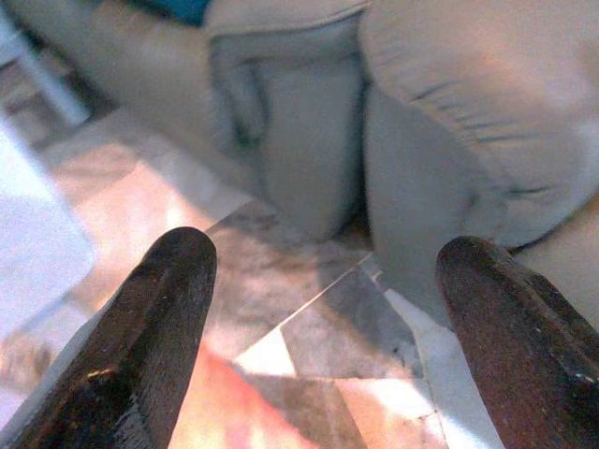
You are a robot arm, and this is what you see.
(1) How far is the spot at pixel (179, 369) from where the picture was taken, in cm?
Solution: 7.6 cm
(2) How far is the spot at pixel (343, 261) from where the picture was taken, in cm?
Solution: 86.5 cm
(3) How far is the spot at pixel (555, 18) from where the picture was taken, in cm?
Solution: 29.9 cm
